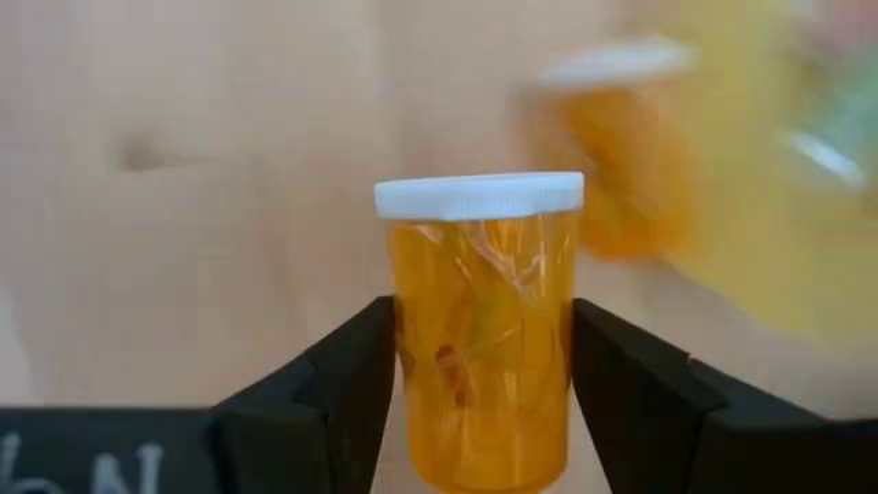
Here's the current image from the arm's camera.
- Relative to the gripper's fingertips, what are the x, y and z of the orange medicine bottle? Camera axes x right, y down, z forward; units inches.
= [-0.1, 0.0, -0.7]
